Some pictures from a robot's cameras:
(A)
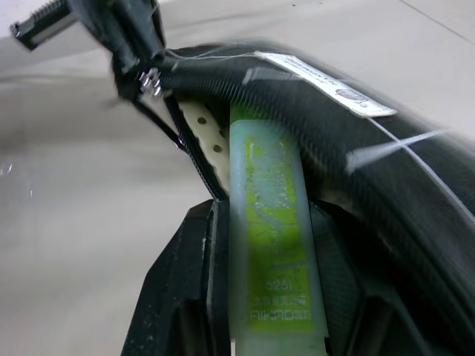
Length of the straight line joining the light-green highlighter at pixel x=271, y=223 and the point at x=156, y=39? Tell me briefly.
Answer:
Somewhere around 8.1 cm.
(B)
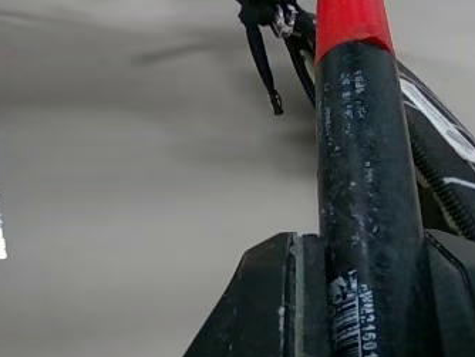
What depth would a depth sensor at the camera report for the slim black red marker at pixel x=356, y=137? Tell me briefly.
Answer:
The camera is 9.7 cm from the slim black red marker at pixel x=356, y=137.
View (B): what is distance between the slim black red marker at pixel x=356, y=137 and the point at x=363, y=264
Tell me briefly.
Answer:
I'd say 2.8 cm.
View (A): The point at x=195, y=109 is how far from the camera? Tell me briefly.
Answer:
Approximately 10.7 cm.
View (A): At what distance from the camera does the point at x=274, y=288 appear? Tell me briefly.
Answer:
Depth: 7.2 cm.
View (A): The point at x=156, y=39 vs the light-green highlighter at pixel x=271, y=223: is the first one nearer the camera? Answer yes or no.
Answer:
no
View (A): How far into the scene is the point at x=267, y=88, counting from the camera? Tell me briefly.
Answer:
The depth is 8.9 cm.
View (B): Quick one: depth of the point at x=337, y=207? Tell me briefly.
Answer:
It's about 8.8 cm away.
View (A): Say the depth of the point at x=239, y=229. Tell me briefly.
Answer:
8.1 cm.
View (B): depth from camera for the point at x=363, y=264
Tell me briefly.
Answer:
The depth is 7.7 cm.
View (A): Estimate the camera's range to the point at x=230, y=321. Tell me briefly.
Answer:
Around 7.0 cm.
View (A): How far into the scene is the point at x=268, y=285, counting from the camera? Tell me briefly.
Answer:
About 7.2 cm.
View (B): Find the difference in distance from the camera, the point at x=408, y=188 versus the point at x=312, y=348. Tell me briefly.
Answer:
Close to 2.4 cm.
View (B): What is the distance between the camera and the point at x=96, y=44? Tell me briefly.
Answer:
Estimated at 31.4 cm.
